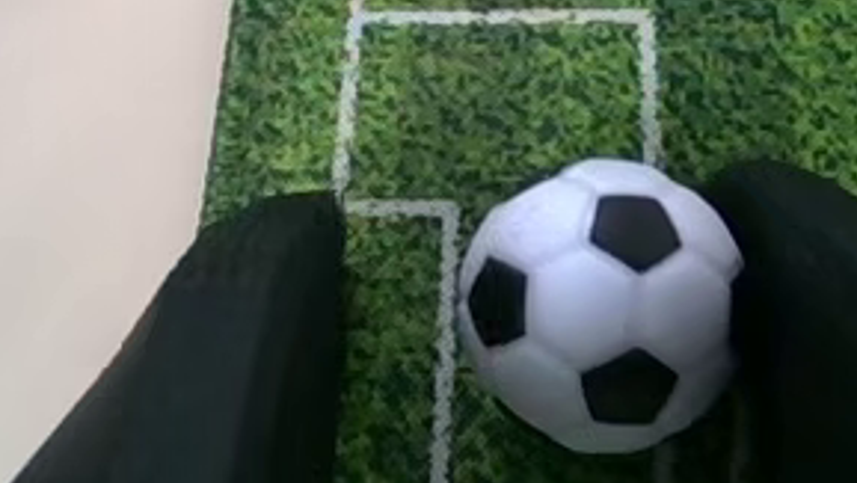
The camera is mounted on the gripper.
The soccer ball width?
~20 mm
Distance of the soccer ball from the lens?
~82 mm
